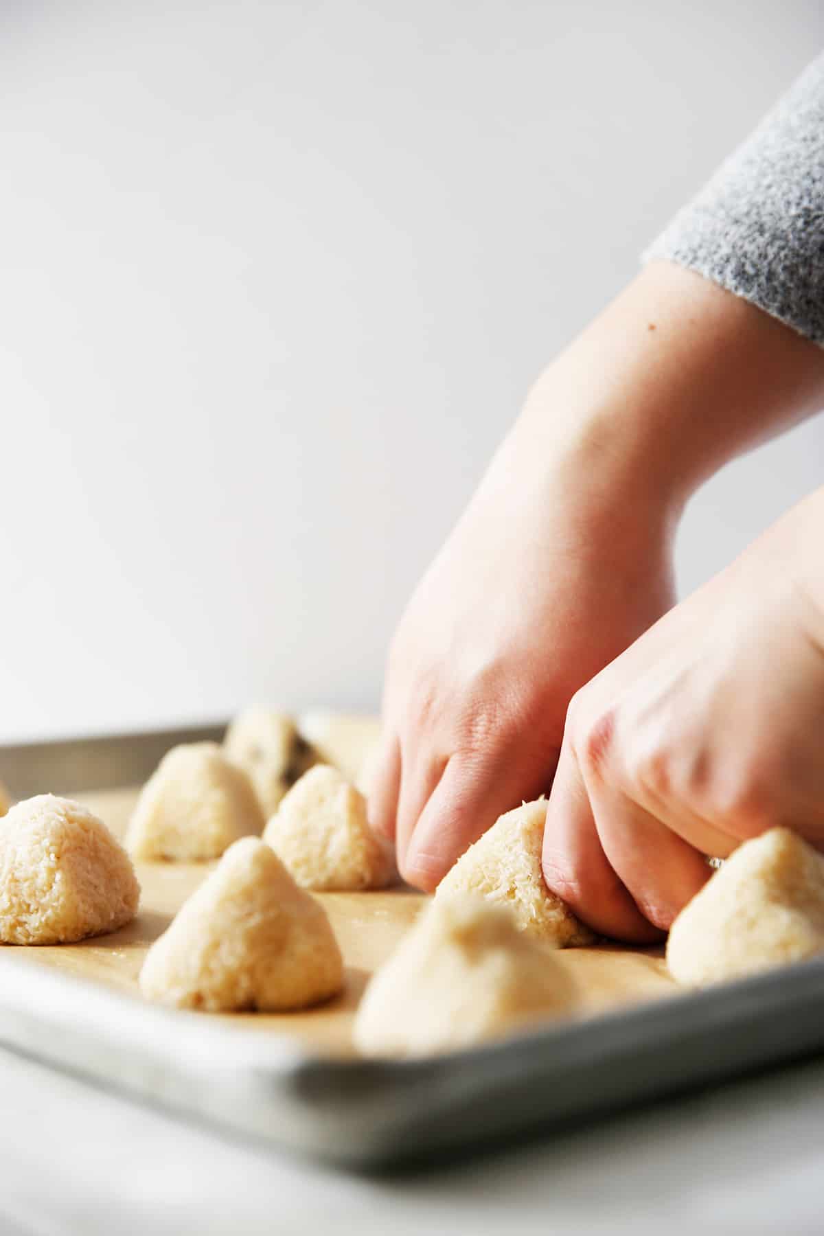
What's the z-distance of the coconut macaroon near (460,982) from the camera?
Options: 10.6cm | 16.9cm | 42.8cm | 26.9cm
42.8cm
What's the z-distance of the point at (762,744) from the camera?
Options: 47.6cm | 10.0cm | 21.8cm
47.6cm
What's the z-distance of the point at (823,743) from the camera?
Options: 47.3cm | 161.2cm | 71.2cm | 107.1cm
47.3cm
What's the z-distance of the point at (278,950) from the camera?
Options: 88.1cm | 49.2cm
49.2cm
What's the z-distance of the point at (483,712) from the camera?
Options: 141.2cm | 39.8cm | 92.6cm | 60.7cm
60.7cm
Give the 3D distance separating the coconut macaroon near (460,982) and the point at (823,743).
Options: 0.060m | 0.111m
0.111m
